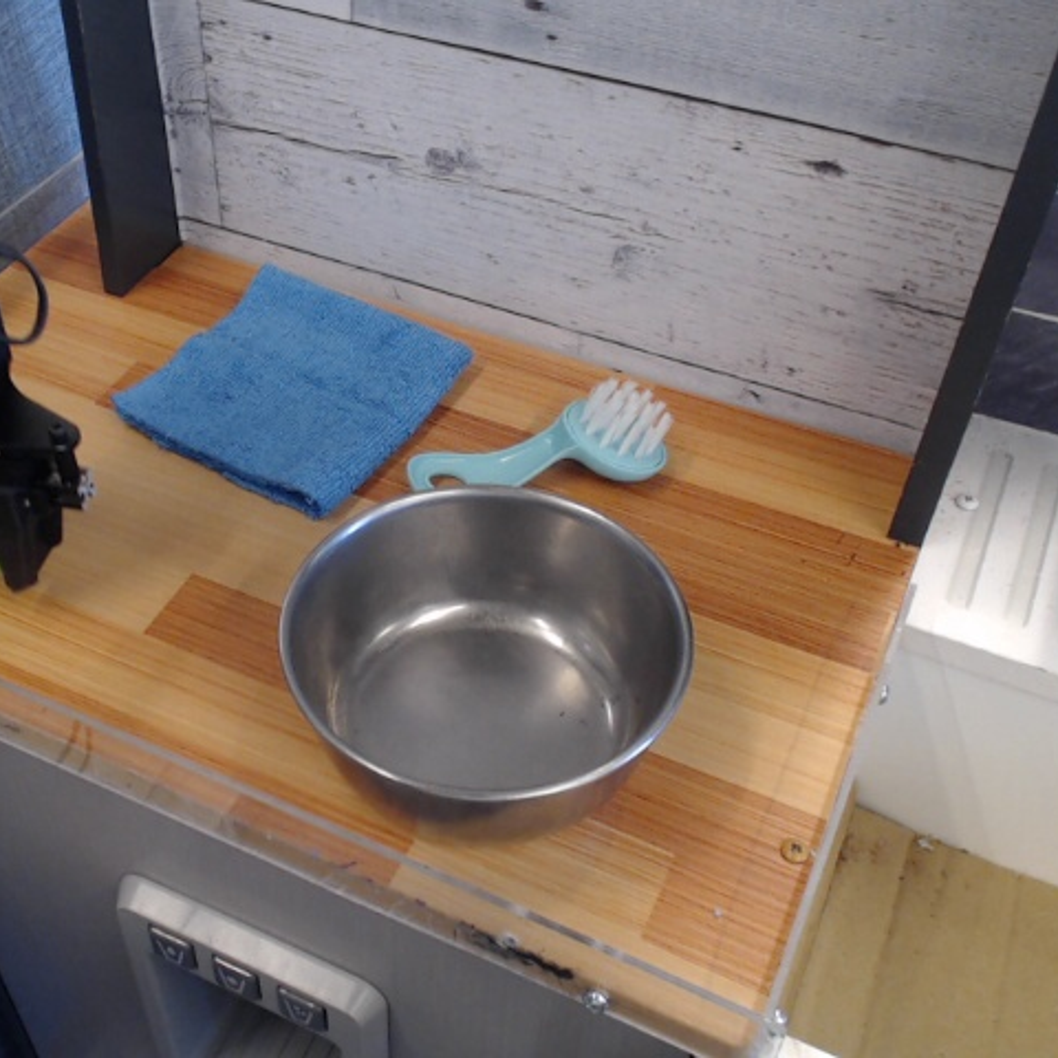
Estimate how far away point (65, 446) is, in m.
0.412
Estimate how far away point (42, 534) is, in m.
0.459
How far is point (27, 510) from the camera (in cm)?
42.5
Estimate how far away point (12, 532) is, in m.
0.430
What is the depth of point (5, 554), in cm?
44.0
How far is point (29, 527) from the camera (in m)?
0.429
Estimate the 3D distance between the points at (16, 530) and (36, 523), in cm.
0.7
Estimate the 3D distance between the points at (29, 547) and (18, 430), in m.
0.042
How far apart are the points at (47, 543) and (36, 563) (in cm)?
2.0
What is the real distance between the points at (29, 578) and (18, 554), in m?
0.013
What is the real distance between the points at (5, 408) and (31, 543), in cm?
4.4
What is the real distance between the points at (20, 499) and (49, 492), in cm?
1.0
